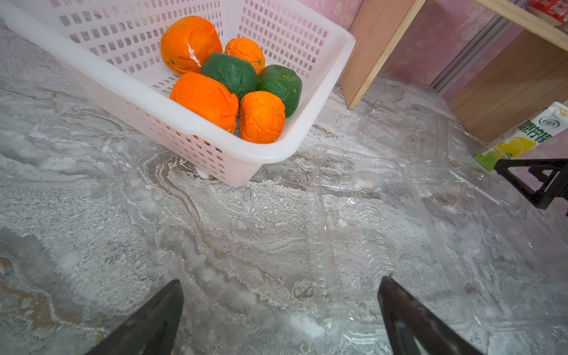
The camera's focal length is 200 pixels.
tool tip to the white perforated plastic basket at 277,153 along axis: 69 millimeters
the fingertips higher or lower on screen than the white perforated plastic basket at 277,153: Lower
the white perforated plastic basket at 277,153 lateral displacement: 3 millimeters left
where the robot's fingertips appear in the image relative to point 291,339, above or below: Above
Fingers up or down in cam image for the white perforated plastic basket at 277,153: Up
